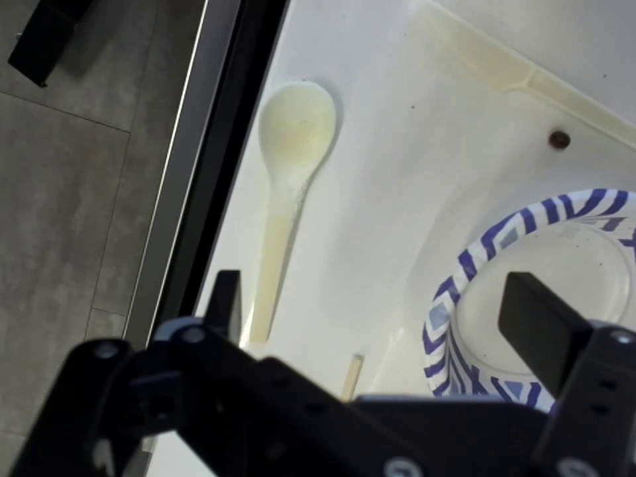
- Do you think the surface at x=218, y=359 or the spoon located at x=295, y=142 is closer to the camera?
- The surface at x=218, y=359
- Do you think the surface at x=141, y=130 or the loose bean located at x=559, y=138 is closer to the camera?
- The loose bean located at x=559, y=138
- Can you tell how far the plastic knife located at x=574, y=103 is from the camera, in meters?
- 0.250 meters
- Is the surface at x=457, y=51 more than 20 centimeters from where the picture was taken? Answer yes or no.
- Yes
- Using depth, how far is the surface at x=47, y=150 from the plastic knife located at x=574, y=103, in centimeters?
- 110.7 centimeters
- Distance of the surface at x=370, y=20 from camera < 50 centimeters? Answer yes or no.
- Yes
